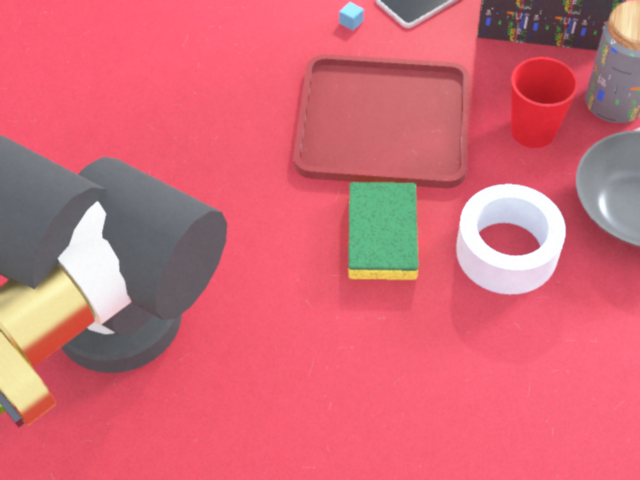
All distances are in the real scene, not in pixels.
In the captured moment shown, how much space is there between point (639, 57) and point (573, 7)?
14.4cm

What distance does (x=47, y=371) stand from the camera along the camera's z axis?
1080 millimetres

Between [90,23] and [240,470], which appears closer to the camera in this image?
[240,470]

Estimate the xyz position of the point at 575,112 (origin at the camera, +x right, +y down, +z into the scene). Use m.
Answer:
(0.303, -0.151, 1.264)

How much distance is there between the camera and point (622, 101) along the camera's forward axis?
47.86 inches

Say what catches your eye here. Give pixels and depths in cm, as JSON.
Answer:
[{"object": "cup", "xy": [542, 89], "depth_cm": 122.9}, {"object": "cube", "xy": [351, 16], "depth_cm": 132.9}]

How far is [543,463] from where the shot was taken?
1.018 meters

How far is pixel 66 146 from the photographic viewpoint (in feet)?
4.086

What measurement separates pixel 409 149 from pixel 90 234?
0.486 m

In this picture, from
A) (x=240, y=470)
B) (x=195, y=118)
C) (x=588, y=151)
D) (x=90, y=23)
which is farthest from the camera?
(x=90, y=23)

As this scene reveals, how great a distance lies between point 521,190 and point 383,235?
15.5 centimetres

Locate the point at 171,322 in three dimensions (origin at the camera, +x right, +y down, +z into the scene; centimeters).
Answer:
(-14.9, 8.3, 107.4)

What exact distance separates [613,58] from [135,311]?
1.930 feet

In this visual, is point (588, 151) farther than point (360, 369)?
Yes

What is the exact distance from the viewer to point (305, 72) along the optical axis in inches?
50.69

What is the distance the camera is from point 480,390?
106.2cm

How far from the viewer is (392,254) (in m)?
1.125

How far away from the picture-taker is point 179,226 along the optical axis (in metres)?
0.846
